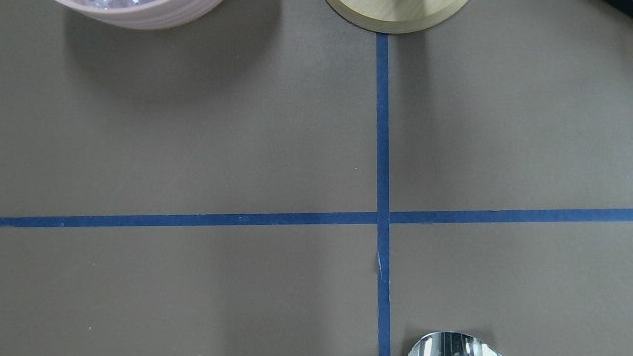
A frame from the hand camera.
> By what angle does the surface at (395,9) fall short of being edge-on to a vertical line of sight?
88 degrees
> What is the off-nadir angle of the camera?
11 degrees
